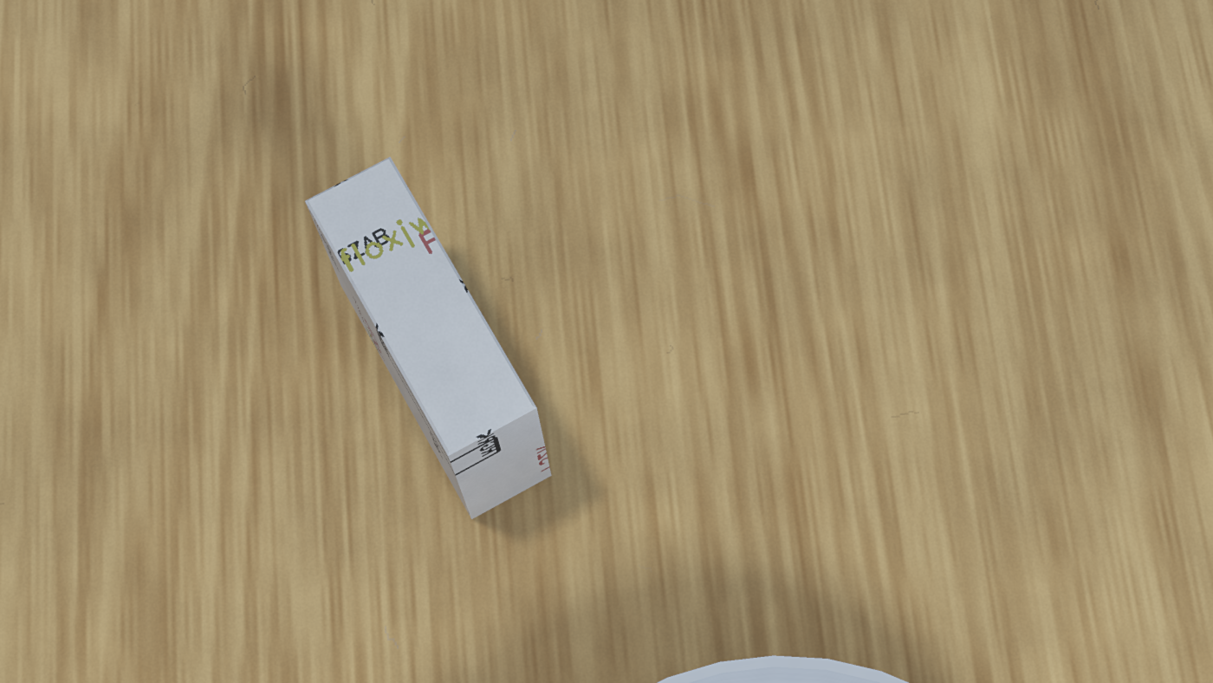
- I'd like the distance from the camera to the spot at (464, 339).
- 22.3 in
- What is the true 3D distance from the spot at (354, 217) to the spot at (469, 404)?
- 2.6 in
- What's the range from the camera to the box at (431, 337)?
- 22.3 in
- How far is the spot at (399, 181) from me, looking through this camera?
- 23.0 in
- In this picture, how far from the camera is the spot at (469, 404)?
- 22.1 in
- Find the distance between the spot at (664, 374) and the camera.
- 24.9 in
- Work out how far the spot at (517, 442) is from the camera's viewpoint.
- 22.7 in
